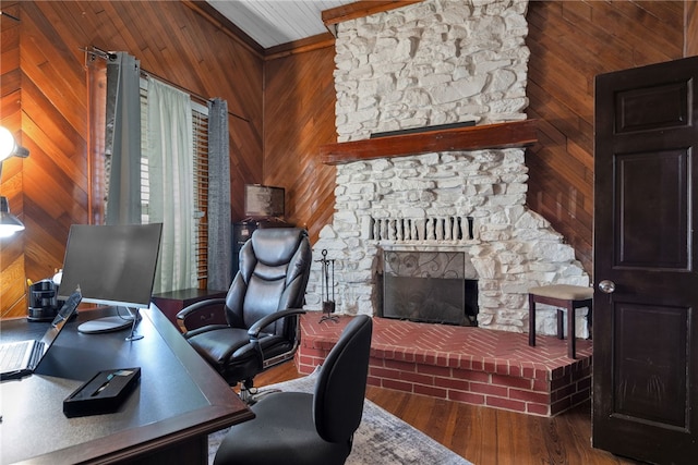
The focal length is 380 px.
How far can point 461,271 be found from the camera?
363 cm

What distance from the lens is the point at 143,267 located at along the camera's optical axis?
61.6 inches

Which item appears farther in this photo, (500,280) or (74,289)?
(500,280)

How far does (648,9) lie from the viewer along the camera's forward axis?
312 centimetres

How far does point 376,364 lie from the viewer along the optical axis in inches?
116

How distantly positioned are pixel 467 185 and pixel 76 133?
3.15 m

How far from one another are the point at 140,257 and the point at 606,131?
2.42 metres

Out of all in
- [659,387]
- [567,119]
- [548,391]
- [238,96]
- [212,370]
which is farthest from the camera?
[238,96]

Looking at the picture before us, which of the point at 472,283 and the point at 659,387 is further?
the point at 472,283

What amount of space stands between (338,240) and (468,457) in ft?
8.07

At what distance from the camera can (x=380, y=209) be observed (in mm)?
3908

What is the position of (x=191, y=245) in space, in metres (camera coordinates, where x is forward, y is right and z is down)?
(3.62, -1.50, 0.12)

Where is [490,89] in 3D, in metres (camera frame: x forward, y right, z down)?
(3.46, 1.28, -1.30)

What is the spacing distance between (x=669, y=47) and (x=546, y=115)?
0.97 metres

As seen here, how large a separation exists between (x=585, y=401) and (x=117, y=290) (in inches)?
118

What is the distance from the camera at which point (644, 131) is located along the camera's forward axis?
199cm

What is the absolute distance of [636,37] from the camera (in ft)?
10.4

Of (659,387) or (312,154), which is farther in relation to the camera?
(312,154)

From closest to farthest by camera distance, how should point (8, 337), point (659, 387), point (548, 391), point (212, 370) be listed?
point (212, 370), point (8, 337), point (659, 387), point (548, 391)

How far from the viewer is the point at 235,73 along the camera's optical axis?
435 centimetres

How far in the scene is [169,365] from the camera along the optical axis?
1212 mm

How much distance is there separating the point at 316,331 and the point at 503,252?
1803 mm

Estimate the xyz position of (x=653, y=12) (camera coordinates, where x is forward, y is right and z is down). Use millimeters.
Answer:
(3100, 2478, -1791)
